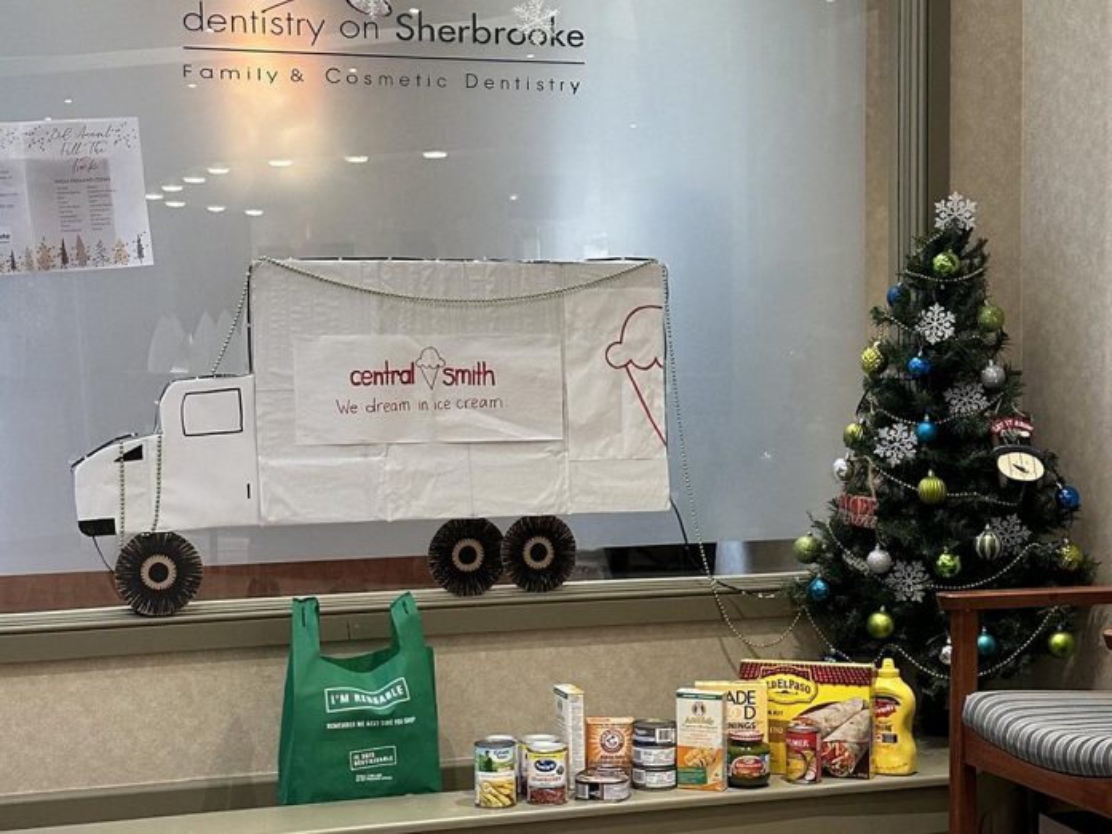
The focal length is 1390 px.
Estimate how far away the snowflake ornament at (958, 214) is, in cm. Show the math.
Edges: (934, 211), (976, 211)
Physical size ≈ 10.5 cm
Size in the image = 976 - 934 = 42 px
Distance = focal length × physical size / size in the image = 1390 × 10.5 / 42 = 347.5 cm
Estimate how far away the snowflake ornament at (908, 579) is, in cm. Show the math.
Edges: (884, 581), (931, 581)
Physical size ≈ 11.3 cm
Size in the image = 931 - 884 = 47 px
Distance = focal length × physical size / size in the image = 1390 × 11.3 / 47 = 334.2 cm
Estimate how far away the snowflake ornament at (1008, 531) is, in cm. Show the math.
Edges: (998, 517), (1015, 552)
Physical size ≈ 9.4 cm
Size in the image = √((1015 - 998)² + (552 - 517)²) = 39 px
Distance = focal length × physical size / size in the image = 1390 × 9.4 / 39 = 335.0 cm
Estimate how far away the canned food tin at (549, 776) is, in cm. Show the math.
Edges: (546, 740), (546, 805)
Physical size ≈ 14.2 cm
Size in the image = 805 - 740 = 65 px
Distance = focal length × physical size / size in the image = 1390 × 14.2 / 65 = 303.7 cm
